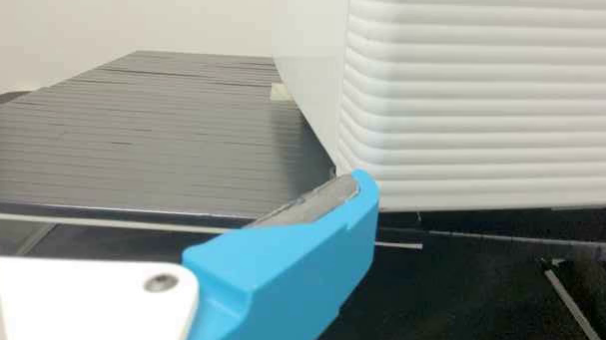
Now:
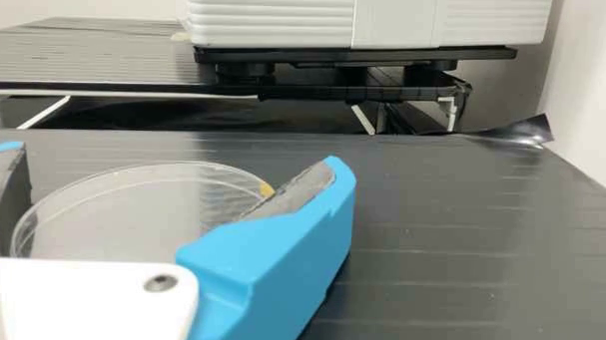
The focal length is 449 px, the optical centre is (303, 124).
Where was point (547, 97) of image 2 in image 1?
out of view
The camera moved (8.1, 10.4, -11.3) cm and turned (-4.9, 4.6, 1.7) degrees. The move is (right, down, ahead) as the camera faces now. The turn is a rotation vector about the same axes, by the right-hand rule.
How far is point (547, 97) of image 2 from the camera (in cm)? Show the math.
In image 1: out of view, so can't triangulate
Estimated depth: about 43.9 cm
